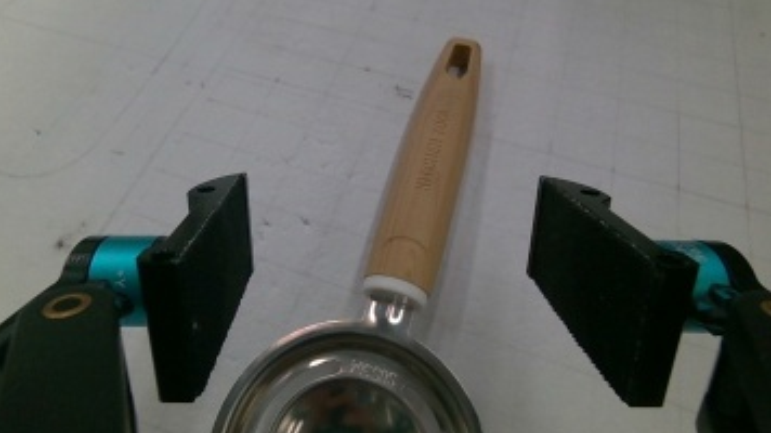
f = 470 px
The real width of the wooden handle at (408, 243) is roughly 2.2 centimetres.
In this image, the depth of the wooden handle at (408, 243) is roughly 14.5 centimetres.
